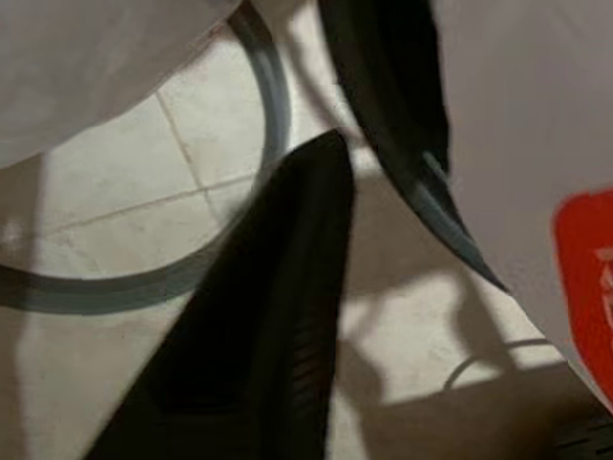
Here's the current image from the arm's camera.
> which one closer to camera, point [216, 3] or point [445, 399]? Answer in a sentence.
Comparing point [216, 3] with point [445, 399], the nearer to the camera is point [216, 3].
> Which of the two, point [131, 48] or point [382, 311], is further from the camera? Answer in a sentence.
Given point [131, 48] and point [382, 311], the farther one from the lens is point [382, 311].
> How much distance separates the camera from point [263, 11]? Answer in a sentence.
From where the picture was taken, point [263, 11] is about 51.0 centimetres away.
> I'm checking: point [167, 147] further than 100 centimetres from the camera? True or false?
False
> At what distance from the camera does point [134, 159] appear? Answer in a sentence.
The camera is separated from point [134, 159] by 56.0 centimetres.
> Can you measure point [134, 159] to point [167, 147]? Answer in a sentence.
Going straight from point [134, 159] to point [167, 147] covers 2.2 centimetres.
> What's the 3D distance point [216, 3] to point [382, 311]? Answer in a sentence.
Point [216, 3] and point [382, 311] sit about 24.3 centimetres from each other.
